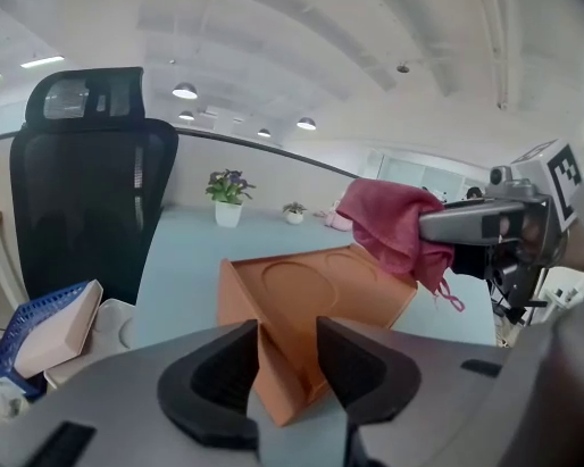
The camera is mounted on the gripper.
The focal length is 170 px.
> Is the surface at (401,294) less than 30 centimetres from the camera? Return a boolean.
True
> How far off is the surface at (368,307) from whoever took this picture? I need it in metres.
0.168 metres.
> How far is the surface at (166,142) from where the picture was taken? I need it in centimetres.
33.8 centimetres.
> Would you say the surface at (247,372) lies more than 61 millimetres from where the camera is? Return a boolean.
True
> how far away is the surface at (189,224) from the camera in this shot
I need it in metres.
0.399 metres.
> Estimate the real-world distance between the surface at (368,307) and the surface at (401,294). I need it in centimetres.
7.6 centimetres.
